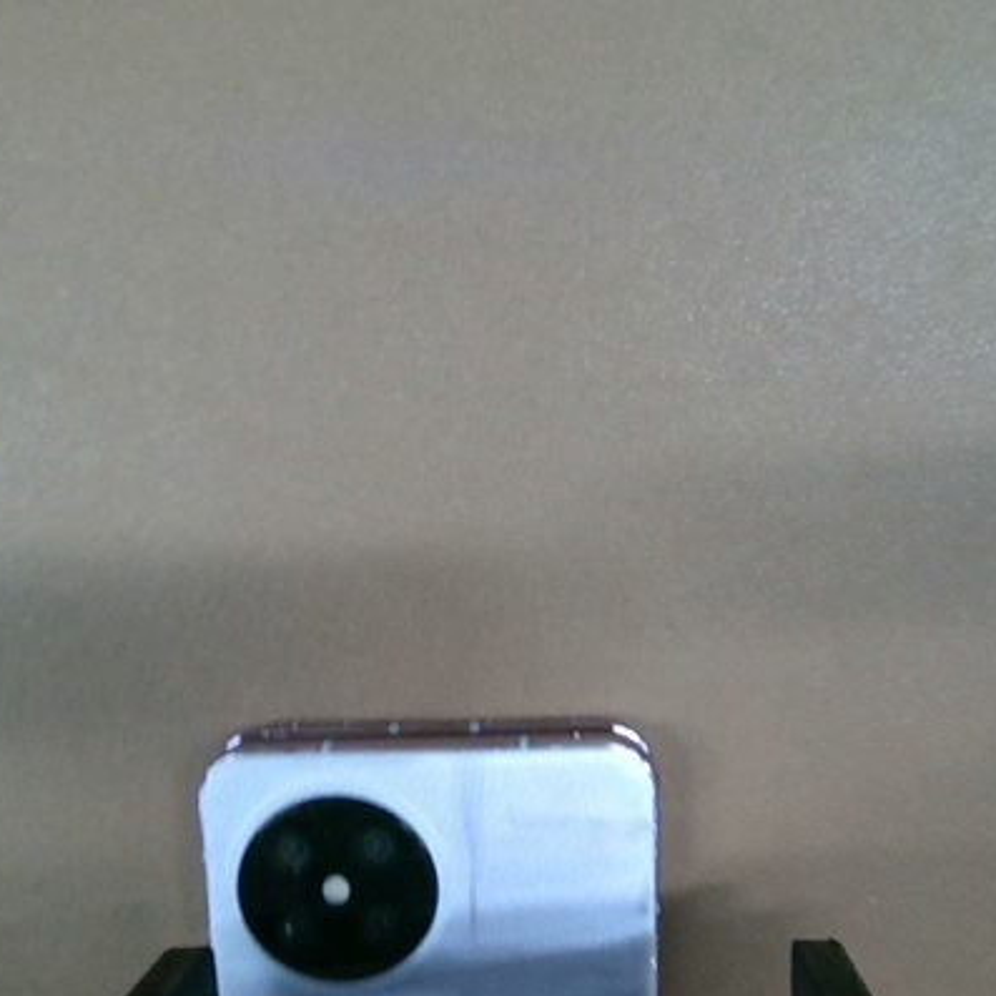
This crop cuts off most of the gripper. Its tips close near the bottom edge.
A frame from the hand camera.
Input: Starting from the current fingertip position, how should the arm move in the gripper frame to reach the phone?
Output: left: 1.1cm / up: 1.5cm / back: 0.8cm
